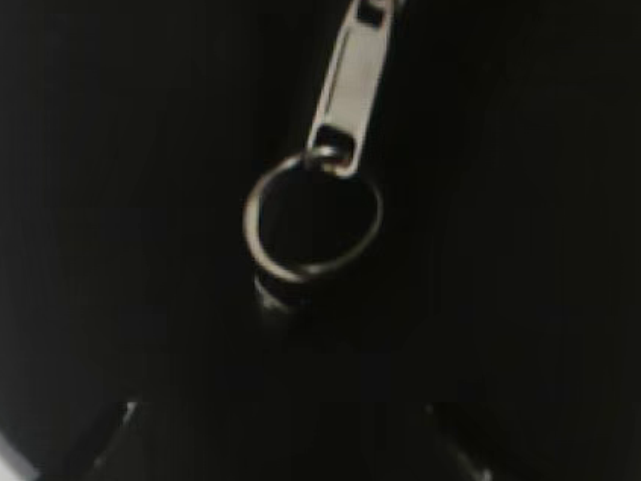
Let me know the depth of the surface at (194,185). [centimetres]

13.0 centimetres

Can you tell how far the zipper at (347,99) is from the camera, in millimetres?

116 millimetres

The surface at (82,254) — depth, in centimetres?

13.5 centimetres

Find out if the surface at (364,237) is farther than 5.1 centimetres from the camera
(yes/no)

Yes

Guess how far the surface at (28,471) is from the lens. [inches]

5.7 inches

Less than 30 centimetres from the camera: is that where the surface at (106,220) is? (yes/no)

Yes

